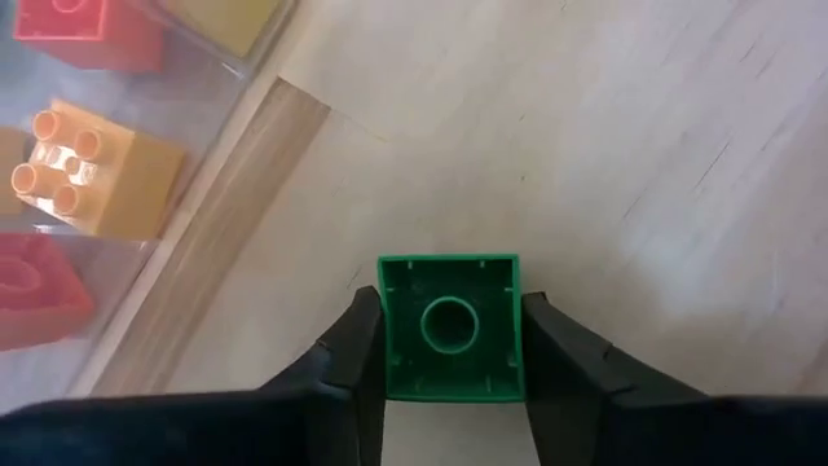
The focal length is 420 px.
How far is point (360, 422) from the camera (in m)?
0.064
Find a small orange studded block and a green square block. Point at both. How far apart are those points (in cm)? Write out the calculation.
Small orange studded block: at (96, 179), depth ≈ 11.8 cm
Green square block: at (449, 293), depth ≈ 10.0 cm
Difference in the image plane ≈ 10.3 cm
Depth difference = 11.8 − 10.0 = 1.8 cm
Distance = √(difference in the image plane² + depth difference²) = √(10.3² + 1.8²) = 10.5 cm
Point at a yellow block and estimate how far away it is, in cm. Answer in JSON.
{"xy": [228, 20], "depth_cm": 11.6}
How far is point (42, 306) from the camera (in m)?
0.124
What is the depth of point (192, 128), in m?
0.136
